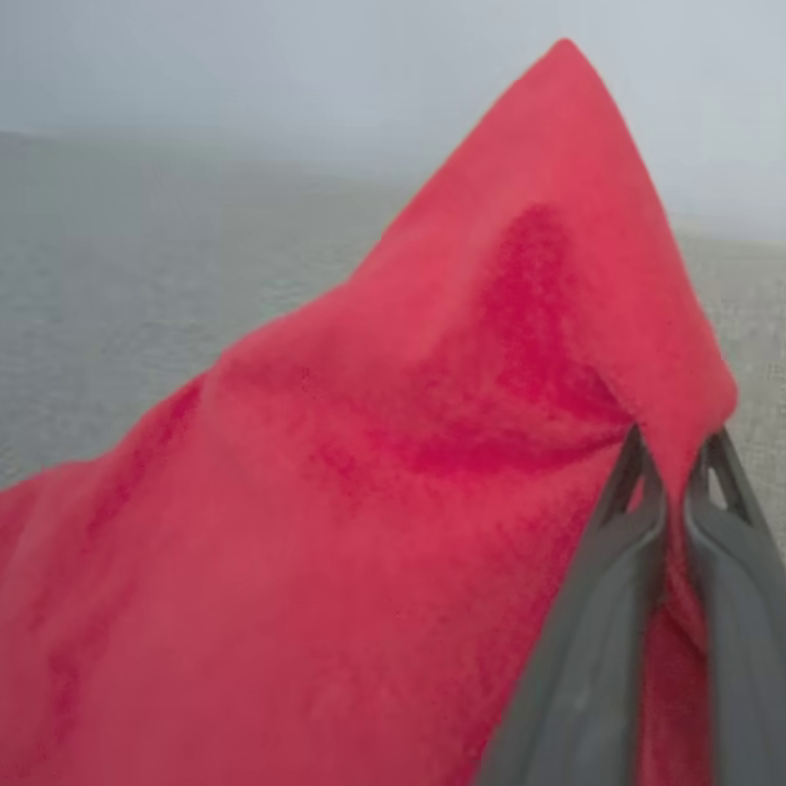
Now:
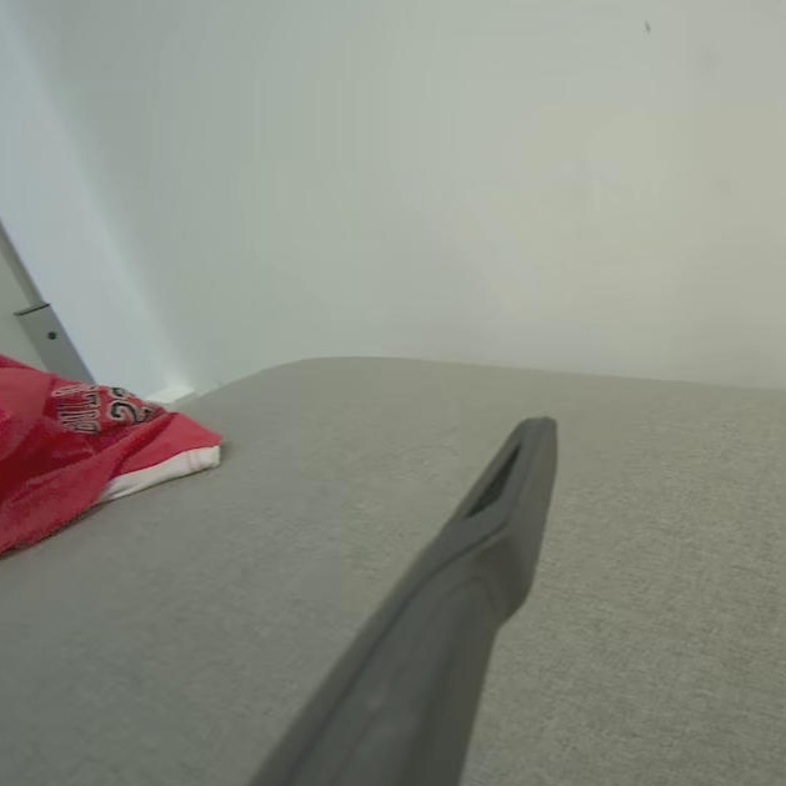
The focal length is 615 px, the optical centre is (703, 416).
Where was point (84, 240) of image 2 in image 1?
out of view
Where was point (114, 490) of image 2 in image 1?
out of view
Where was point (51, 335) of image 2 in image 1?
out of view
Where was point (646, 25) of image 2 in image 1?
out of view
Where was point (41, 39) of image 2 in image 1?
out of view
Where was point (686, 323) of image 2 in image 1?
[388, 84]
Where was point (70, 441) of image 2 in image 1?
out of view
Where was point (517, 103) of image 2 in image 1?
out of view
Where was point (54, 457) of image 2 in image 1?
out of view
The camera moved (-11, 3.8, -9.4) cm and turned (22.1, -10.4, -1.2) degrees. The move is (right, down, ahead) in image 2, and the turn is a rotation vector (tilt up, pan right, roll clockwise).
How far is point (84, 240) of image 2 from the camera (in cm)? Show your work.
Match in image 1: out of view, so can't triangulate
Depth ≈ 89.9 cm
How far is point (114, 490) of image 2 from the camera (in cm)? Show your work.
Match in image 1: out of view, so can't triangulate
Depth ≈ 36.8 cm
